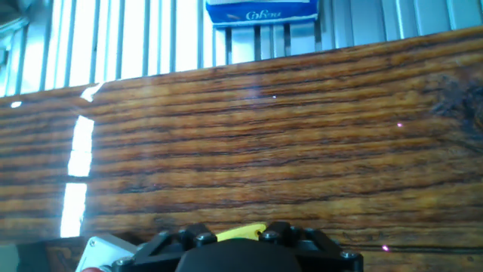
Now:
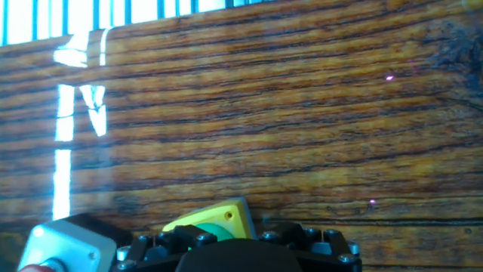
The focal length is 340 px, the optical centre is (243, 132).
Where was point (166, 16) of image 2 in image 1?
[204, 66]
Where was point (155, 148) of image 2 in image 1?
[191, 176]
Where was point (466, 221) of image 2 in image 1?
[467, 249]
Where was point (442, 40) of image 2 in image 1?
[439, 90]
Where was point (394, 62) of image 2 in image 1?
[398, 108]
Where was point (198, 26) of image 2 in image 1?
[231, 75]
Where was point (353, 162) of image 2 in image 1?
[366, 193]
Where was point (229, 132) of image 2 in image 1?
[256, 164]
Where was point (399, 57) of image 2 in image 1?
[403, 104]
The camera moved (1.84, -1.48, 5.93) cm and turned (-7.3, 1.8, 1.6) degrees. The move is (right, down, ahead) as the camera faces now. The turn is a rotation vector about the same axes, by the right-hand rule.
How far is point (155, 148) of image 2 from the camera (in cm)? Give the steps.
In image 1: (191, 176)
Lens distortion: small
With the camera's turn undone = (191, 176) rotated by (7.3, -1.8, -1.6) degrees = (181, 134)
Parallax in x = 181 - 155 = 26 px
Pixels from centre = 181 - 243 = -62 px
Depth = (focal length * move right - pixels from centre * move ahead) / parallax = (340 * 1.84 - (-62) * 5.93) / 26 = (625.6 - (-367.66)) / 26 = 993.26 / 26 = 38.2 cm
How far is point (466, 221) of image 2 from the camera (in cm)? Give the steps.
In image 1: (467, 249)
Lens distortion: small
With the camera's turn undone = (467, 249) rotated by (7.3, -1.8, -1.6) degrees = (447, 195)
Parallax in y = 195 - 221 = -26 px
Pixels from centre = 195 - 132 = 63 px
Depth = (focal length * move down - pixels from centre * move ahead) / parallax = (340 * (-1.48) - 63 * 5.93) / (-26) = (-503.2 - 373.59) / (-26) = -876.79 / (-26) = 33.7 cm
